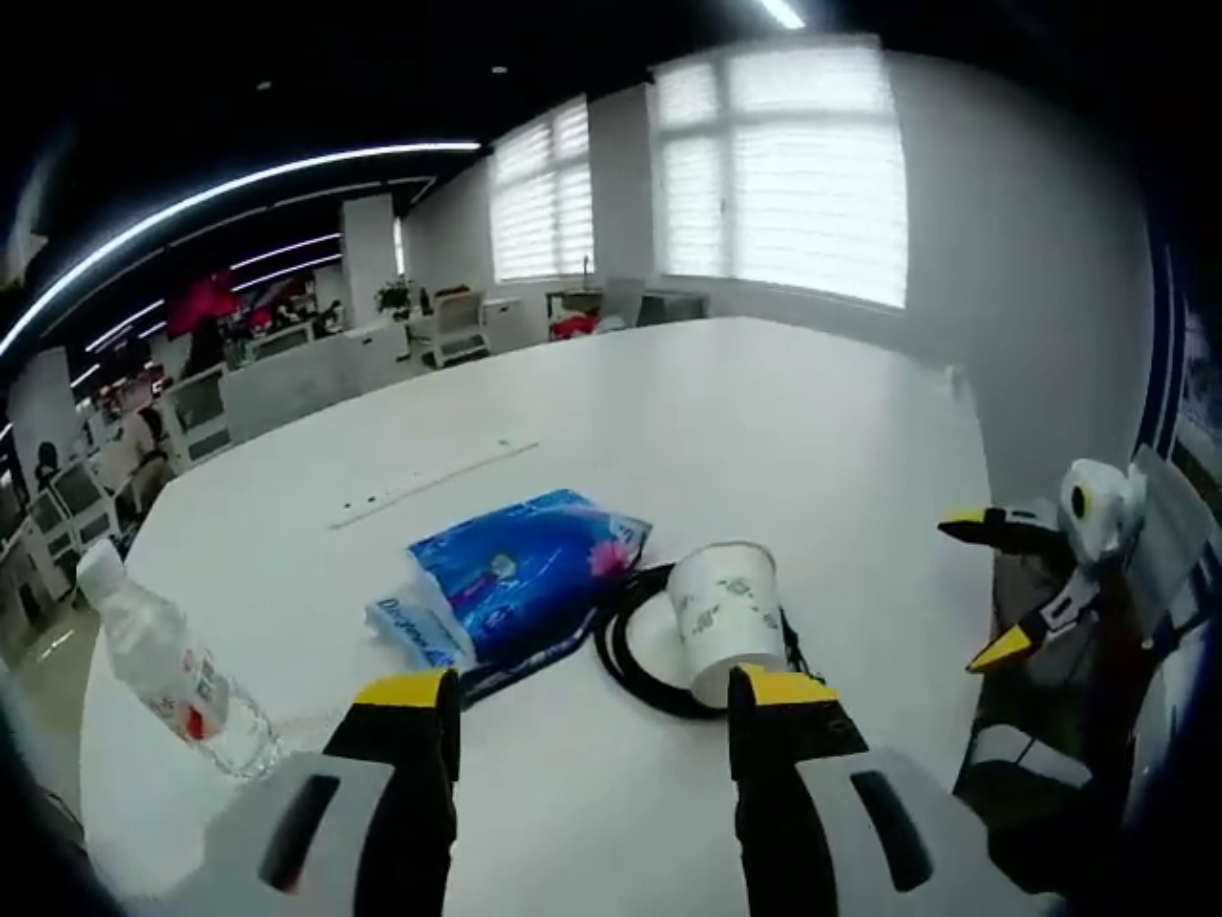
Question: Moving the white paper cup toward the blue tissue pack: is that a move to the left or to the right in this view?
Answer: left

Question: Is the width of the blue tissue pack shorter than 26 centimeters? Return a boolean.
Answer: true

